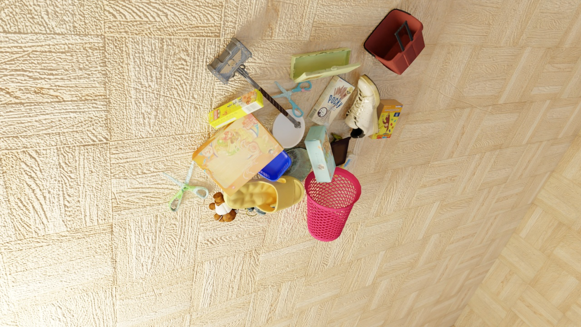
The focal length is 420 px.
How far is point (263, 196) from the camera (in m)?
1.186
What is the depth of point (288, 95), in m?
1.143
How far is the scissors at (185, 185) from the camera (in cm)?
115.6
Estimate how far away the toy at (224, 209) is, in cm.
124.2
